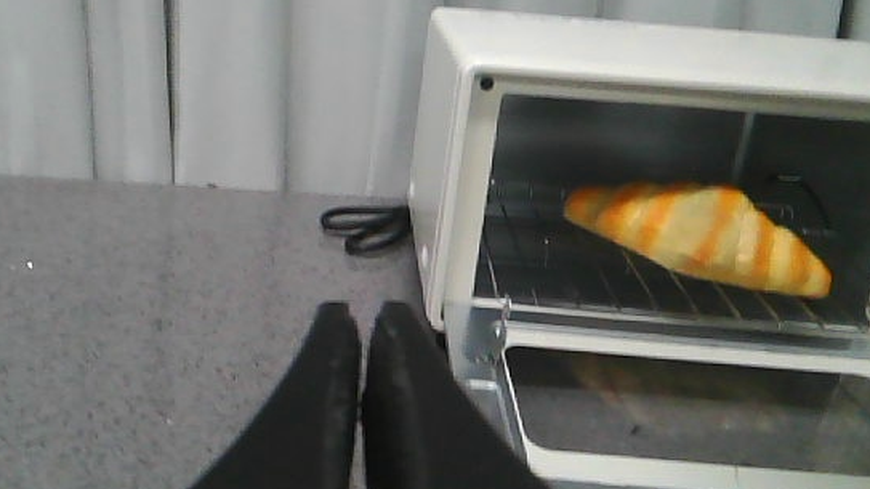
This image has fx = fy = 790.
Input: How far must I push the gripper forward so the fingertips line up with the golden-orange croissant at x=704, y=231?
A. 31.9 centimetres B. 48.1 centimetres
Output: A
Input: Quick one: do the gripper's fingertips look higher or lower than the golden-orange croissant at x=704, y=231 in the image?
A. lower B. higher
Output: A
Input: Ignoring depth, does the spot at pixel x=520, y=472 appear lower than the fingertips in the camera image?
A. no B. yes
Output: B
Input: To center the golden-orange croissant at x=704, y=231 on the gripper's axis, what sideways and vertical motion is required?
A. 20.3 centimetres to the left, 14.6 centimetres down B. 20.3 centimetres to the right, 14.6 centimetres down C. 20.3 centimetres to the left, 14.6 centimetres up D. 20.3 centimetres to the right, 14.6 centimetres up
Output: B
